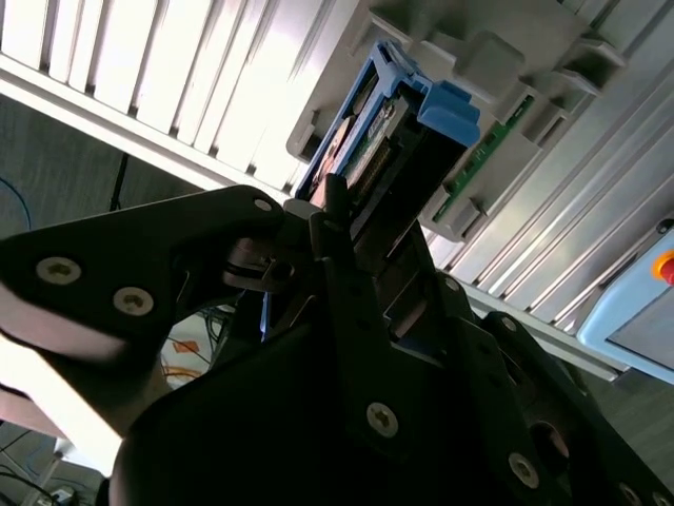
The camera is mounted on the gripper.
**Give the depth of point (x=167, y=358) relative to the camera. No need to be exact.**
roughly 152 centimeters

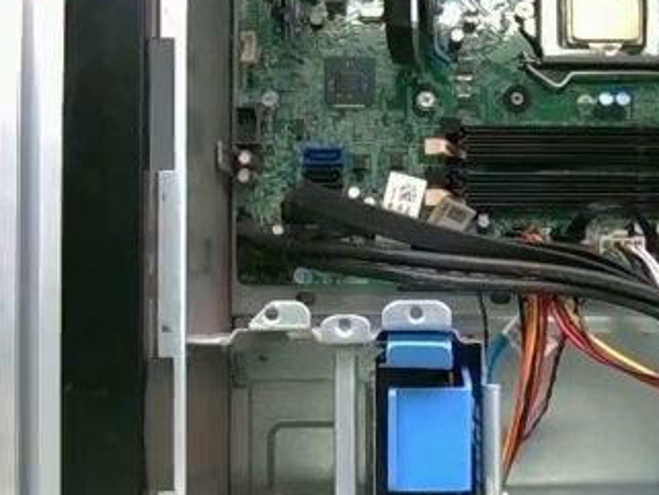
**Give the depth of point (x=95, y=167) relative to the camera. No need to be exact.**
roughly 20 centimeters

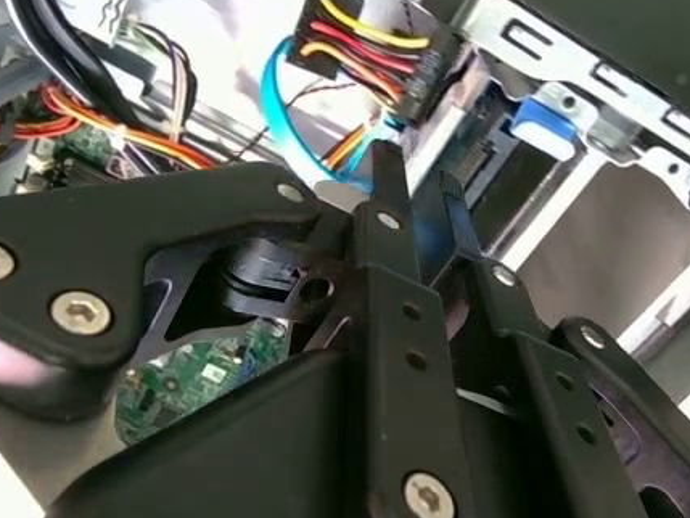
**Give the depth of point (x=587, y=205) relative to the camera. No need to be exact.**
roughly 29 centimeters

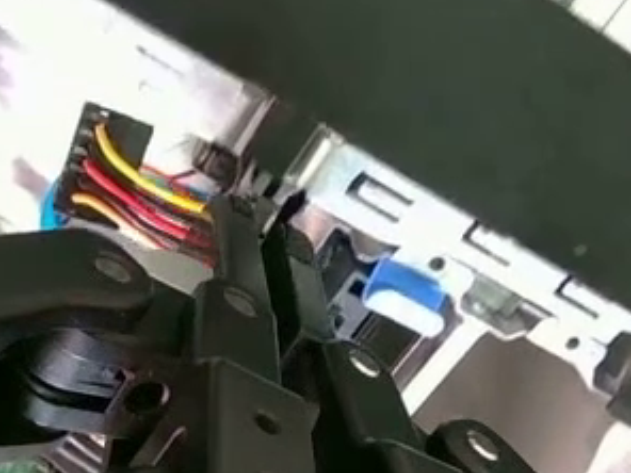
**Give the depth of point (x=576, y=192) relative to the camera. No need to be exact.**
roughly 15 centimeters

